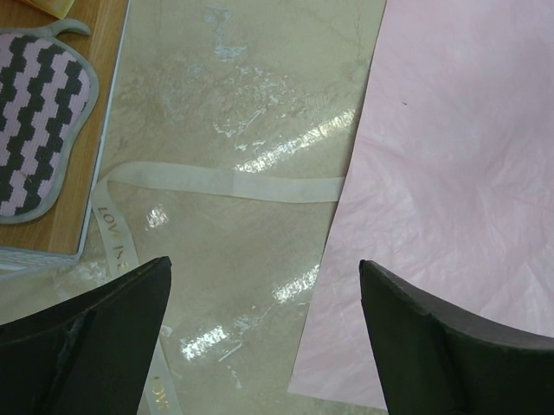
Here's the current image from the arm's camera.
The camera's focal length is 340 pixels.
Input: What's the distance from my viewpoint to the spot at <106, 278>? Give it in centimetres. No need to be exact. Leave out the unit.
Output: 30
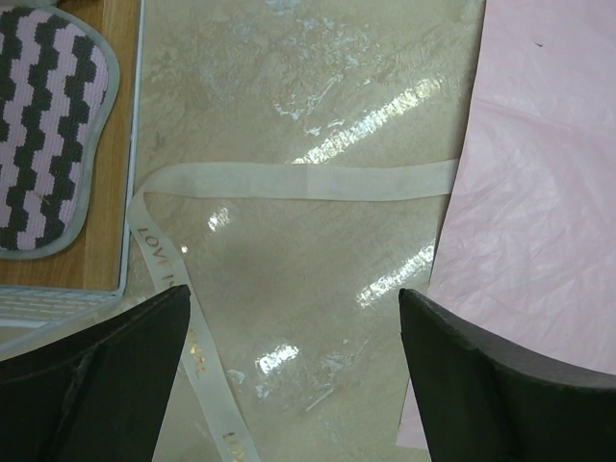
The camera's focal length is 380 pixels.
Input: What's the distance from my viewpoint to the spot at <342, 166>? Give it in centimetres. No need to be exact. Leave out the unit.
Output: 27
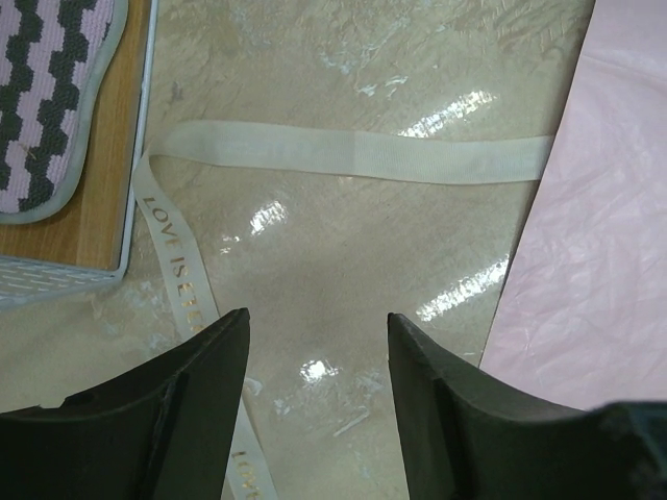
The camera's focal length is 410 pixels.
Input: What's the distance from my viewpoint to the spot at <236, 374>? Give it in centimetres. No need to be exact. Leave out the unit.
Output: 13
